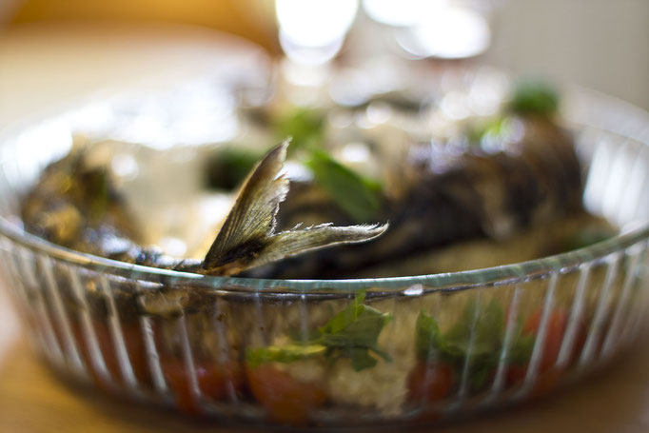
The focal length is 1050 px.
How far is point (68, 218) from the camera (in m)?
0.41
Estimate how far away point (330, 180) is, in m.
0.38
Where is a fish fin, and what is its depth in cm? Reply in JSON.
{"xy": [313, 241], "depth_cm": 30.6}
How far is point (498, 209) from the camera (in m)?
0.43
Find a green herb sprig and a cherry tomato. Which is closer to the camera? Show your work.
Green herb sprig: pixel (336, 339), depth ≈ 32.0 cm
Cherry tomato: pixel (548, 350), depth ≈ 35.5 cm
Depths: 32.0 < 35.5
Closer: green herb sprig
